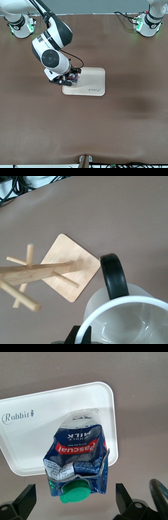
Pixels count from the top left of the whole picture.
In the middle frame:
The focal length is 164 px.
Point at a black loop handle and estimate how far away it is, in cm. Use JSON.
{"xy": [114, 277], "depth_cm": 12.3}
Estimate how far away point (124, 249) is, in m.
0.47
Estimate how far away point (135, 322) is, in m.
0.19
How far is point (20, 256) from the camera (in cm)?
54.7
